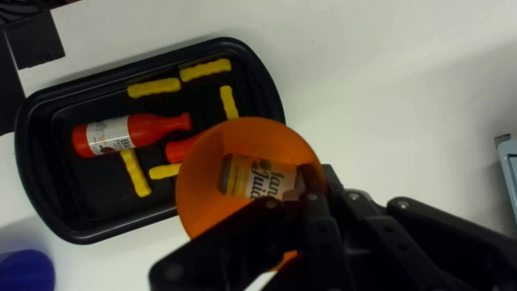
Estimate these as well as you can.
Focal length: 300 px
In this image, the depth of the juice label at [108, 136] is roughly 11.1 inches.
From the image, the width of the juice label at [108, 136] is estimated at 1.5 inches.
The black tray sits 12.1 inches from the camera.
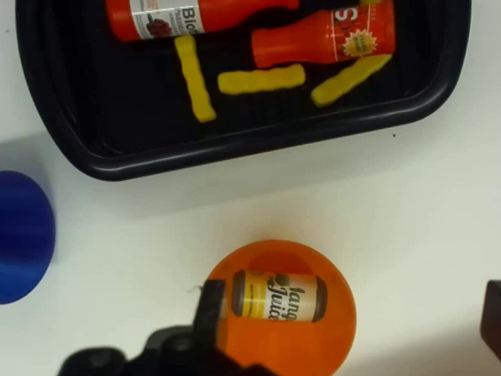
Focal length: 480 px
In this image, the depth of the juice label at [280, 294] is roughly 9.8 inches.
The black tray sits 11.8 inches from the camera.
